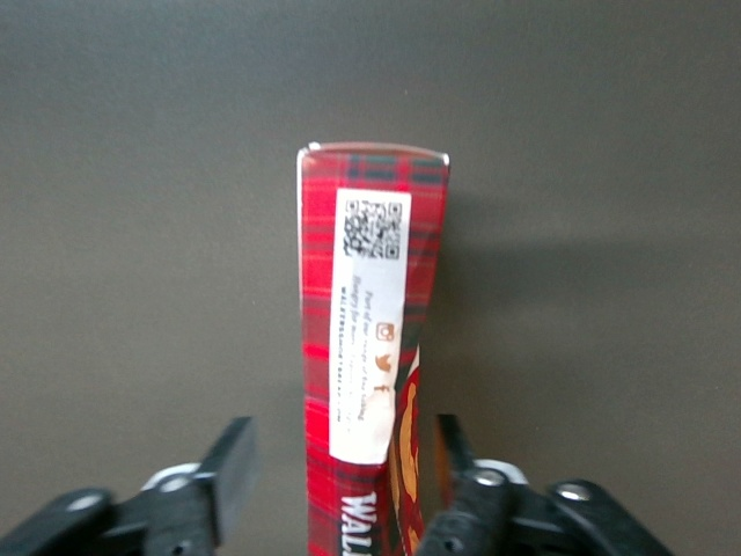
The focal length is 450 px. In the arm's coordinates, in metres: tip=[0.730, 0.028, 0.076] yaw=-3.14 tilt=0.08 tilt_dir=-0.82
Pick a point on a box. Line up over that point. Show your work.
Box: at (371, 290)
Spot straight below the gripper: (340, 427)
Offset right in the picture ~ 0.014 m
Offset up in the picture ~ 0.054 m
Picture right, in the arm's axes = (cos(yaw), sin(yaw)) = (cos(-3.14), sin(-3.14)) = (-1.000, -0.002)
Picture up, in the arm's axes = (-sin(yaw), cos(yaw)) = (0.002, -1.000)
Move = offset right * picture right + offset up * picture up = 0.014 * (-1.000, -0.002) + 0.054 * (0.002, -1.000) = (-0.014, -0.054) m
Target = tip + move = (0.730, 0.028) + (-0.014, -0.054) = (0.716, -0.026) m
Length of the move = sqrt((-0.014)**2 + (-0.054)**2) = 0.056 m
Lined up before moving (within 0.02 m)? 0.056 >= 0.02, so no
